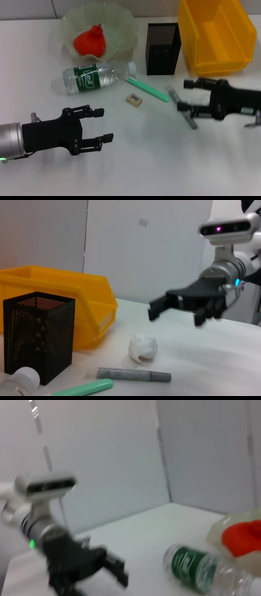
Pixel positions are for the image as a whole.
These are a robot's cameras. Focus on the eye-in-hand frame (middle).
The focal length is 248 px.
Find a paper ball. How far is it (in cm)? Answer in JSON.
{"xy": [142, 347], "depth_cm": 42.6}
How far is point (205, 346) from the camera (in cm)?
54.4
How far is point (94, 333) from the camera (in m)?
0.439
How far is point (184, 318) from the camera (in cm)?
72.1
